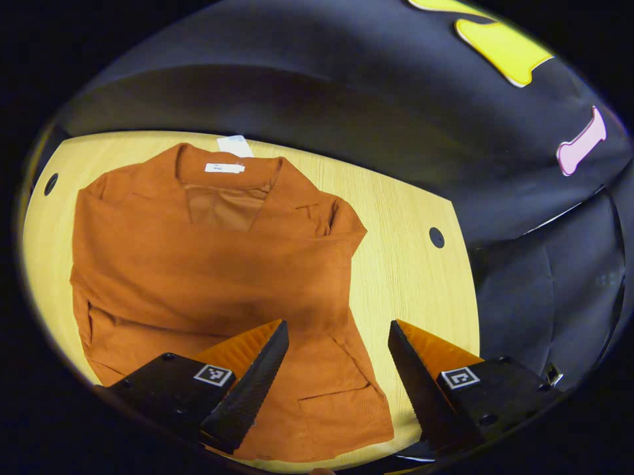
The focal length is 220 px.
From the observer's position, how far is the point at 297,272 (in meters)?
0.23

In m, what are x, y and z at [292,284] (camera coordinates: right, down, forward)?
(-0.027, 0.057, 0.223)

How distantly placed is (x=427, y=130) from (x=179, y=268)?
1.217 ft

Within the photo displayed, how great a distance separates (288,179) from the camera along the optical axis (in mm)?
288

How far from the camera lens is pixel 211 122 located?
0.832 ft

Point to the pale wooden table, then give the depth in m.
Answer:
(412, 278), 0.334 m

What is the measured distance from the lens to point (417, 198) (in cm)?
41.9

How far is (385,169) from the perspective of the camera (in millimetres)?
376

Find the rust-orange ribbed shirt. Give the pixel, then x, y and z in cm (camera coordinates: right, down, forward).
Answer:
(207, 264), at (-12.0, 3.2, 20.7)

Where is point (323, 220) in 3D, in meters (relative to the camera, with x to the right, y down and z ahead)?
(0.009, -0.026, 0.287)

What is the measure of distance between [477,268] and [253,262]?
795 millimetres

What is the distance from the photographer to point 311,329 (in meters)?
0.22

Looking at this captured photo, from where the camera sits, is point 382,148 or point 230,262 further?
point 382,148

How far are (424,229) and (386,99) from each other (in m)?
0.30

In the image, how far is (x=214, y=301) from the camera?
195 mm

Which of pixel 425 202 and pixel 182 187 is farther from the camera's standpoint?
pixel 425 202

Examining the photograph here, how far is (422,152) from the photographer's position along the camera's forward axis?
0.30 meters

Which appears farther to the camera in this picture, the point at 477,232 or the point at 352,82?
the point at 477,232

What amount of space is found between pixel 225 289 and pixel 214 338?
0.208ft
